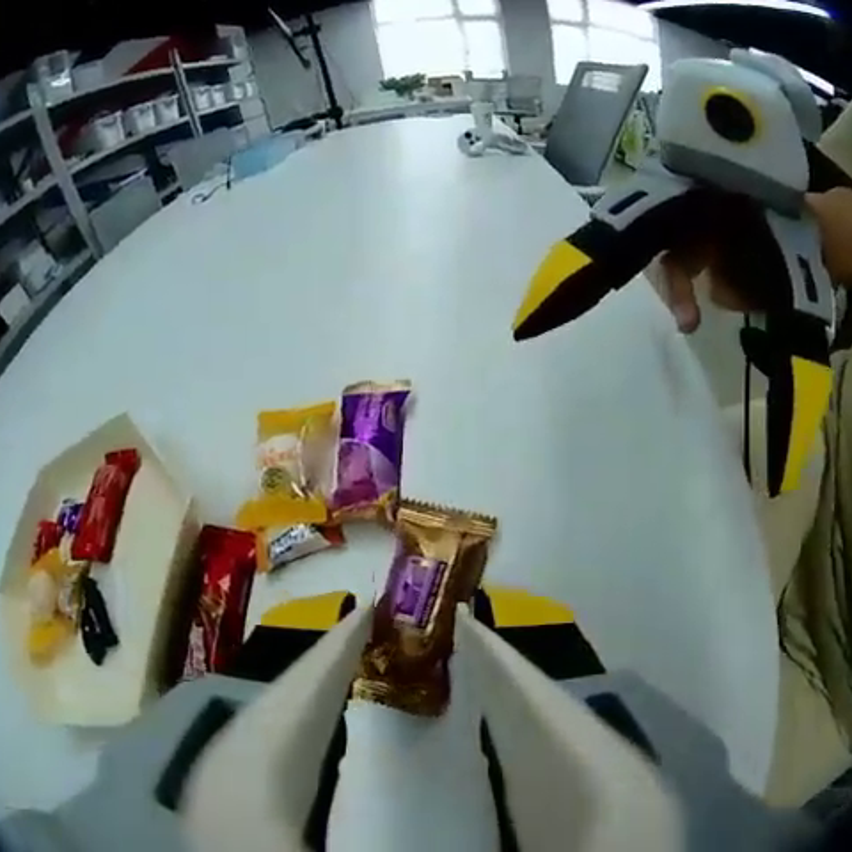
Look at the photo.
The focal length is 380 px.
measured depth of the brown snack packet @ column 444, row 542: 5.5 inches
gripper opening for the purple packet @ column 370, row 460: 1.2 inches
